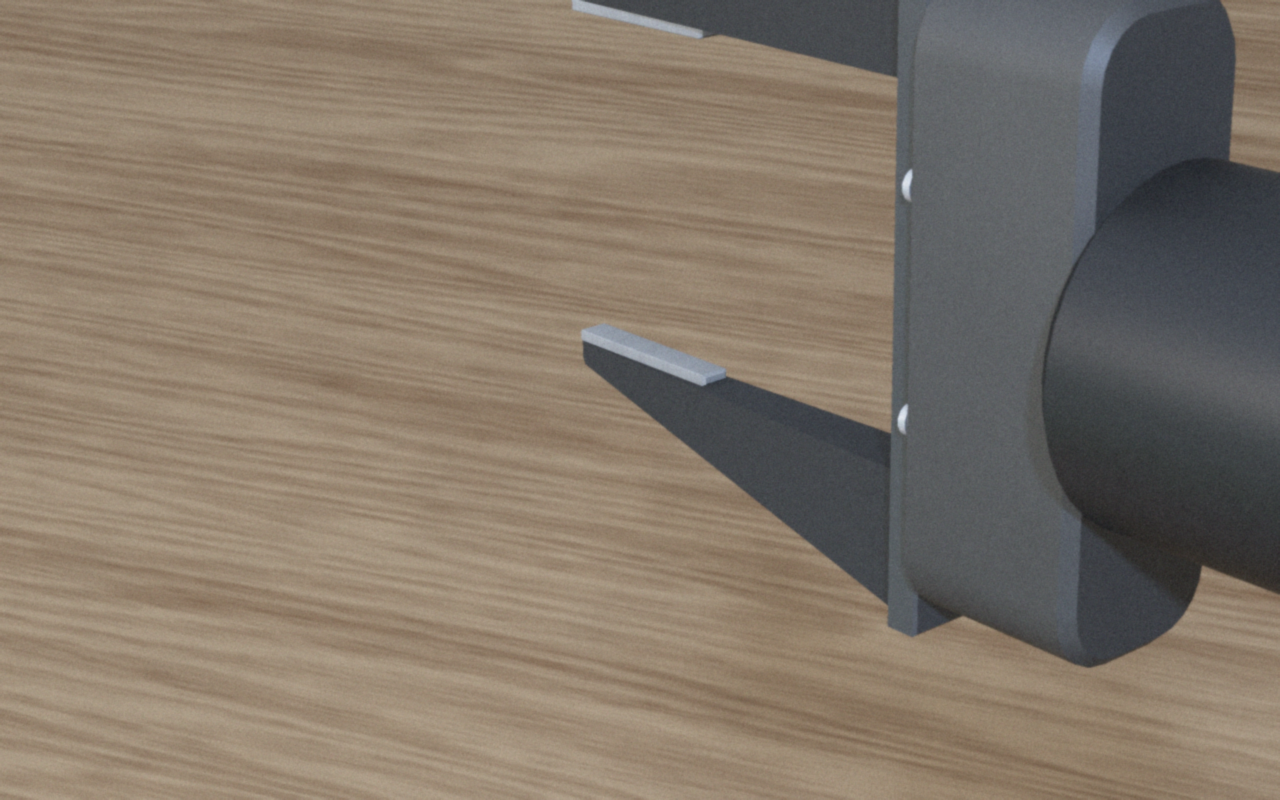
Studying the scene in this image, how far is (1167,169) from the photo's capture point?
0.313 m

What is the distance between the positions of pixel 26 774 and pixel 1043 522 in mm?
1317

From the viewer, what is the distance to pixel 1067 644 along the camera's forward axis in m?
0.333

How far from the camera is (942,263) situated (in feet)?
1.088

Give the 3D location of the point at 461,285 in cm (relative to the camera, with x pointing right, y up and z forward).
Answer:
(-13.2, 8.5, 184.0)

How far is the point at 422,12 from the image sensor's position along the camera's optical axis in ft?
6.887

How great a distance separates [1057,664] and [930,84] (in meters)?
1.231

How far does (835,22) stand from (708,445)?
0.259 ft

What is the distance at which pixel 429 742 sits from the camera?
60.35 inches

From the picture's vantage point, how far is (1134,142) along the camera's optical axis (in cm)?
31.2

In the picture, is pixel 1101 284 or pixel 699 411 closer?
pixel 1101 284

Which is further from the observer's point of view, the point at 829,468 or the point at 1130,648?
the point at 829,468

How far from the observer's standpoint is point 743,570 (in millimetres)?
1605

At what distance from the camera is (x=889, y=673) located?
1.530 metres

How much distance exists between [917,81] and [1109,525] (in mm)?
63

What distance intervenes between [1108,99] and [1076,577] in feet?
0.211

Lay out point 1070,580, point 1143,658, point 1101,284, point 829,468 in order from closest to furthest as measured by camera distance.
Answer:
point 1101,284, point 1070,580, point 829,468, point 1143,658

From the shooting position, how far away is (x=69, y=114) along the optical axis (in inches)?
80.79

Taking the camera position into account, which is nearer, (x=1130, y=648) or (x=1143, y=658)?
(x=1130, y=648)

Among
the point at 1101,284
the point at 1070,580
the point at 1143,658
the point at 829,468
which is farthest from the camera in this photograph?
the point at 1143,658

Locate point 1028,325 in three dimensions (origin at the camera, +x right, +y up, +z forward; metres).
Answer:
(0.050, 0.010, 0.322)

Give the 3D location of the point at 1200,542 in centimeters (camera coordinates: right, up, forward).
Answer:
(6.8, -1.7, 30.1)
